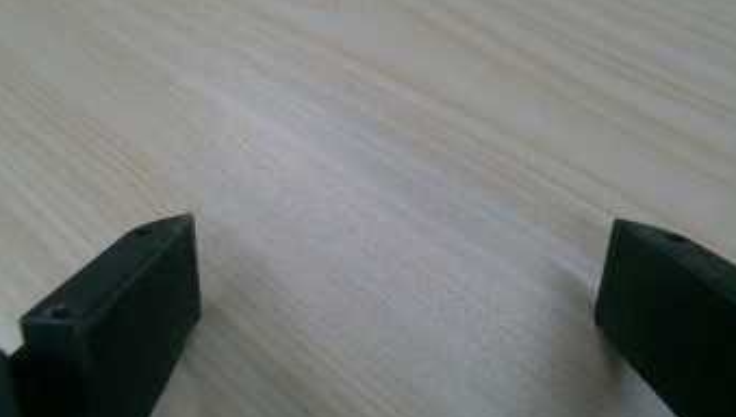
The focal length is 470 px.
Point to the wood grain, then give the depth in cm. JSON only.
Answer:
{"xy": [381, 140], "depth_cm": 12.3}

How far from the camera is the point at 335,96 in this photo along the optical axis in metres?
0.129

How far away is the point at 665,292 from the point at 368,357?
54 mm

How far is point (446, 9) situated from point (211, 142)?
0.083 metres

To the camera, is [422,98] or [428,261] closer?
[428,261]

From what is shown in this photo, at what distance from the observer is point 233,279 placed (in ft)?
0.340

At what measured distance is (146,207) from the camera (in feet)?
0.365

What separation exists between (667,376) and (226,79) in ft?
0.395

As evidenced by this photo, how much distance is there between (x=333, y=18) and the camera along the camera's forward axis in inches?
5.68

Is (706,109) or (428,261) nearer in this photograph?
(428,261)

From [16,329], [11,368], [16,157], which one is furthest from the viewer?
[16,157]

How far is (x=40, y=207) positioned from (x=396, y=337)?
90 mm

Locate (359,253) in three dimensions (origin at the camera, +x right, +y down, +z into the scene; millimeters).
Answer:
(-2, 10, 108)

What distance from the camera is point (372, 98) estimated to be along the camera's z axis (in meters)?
0.129

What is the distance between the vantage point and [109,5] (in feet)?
0.474

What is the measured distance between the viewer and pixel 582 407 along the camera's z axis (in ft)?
0.306

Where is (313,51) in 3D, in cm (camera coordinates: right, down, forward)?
(-1.6, -4.6, 13.7)

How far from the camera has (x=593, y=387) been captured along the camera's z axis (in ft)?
0.312
